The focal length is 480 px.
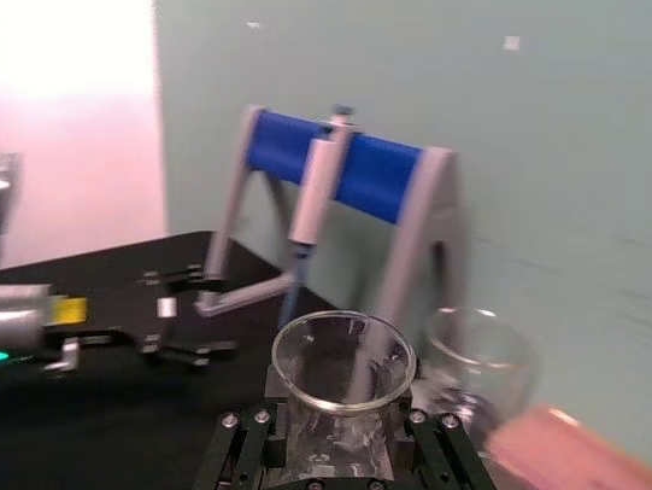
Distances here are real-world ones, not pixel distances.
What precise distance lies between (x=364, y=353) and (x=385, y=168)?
27.9cm

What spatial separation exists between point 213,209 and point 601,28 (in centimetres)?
73.1

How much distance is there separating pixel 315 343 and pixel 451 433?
56mm

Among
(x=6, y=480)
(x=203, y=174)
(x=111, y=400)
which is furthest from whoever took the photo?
(x=203, y=174)

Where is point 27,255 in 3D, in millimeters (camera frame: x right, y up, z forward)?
(-645, -22, 1002)

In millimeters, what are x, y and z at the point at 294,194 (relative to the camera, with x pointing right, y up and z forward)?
(-43, 68, 642)

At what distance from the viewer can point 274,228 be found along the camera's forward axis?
2.566 ft

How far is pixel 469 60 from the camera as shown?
0.449 metres

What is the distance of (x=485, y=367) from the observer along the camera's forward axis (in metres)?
0.391

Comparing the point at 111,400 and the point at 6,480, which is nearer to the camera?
the point at 6,480

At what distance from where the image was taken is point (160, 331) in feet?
1.281

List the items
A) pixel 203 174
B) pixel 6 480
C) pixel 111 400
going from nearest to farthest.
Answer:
pixel 6 480, pixel 111 400, pixel 203 174

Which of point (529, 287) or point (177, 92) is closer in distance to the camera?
point (529, 287)

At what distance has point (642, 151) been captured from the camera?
355 mm

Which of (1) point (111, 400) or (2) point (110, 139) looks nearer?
(1) point (111, 400)

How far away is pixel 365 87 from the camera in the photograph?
559 millimetres

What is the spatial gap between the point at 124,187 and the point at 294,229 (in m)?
0.750

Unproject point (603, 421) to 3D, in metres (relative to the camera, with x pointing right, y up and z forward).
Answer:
(0.242, -0.154, 0.423)

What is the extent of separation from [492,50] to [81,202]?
0.917 metres

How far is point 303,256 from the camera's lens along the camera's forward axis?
1.574 feet

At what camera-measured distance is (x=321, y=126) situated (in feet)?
1.464

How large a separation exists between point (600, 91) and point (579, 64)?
0.091 ft

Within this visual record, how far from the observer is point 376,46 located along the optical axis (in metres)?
0.533
